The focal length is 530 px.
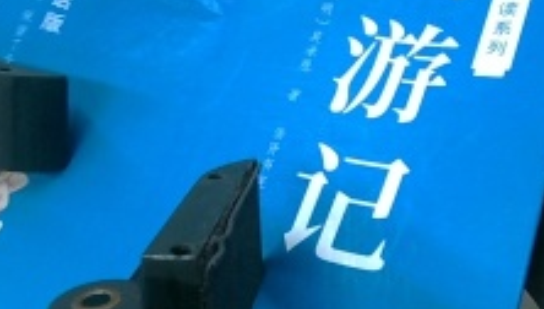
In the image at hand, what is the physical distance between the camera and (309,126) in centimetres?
10.6

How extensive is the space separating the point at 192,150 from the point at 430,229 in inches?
2.29

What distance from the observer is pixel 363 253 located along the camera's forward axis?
0.301 feet

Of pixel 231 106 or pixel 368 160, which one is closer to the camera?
pixel 368 160

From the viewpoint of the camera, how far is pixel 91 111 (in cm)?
15.3

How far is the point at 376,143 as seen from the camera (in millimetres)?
97

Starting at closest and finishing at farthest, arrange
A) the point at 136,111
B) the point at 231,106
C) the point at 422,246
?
1. the point at 422,246
2. the point at 231,106
3. the point at 136,111

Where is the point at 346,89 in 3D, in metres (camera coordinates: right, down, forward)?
(0.015, -0.013, 0.104)

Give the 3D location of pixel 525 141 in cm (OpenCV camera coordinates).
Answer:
(4.3, -0.2, 8.5)

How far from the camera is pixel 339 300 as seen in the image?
91 millimetres

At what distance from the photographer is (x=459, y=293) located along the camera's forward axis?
83 mm

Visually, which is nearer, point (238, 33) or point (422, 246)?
point (422, 246)

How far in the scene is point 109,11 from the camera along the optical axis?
0.524ft

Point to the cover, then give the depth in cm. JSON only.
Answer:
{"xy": [236, 20], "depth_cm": 12.7}

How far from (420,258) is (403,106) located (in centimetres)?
2.8

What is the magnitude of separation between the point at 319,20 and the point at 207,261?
0.065m

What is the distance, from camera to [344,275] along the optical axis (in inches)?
3.62

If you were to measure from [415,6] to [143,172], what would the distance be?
0.071 metres
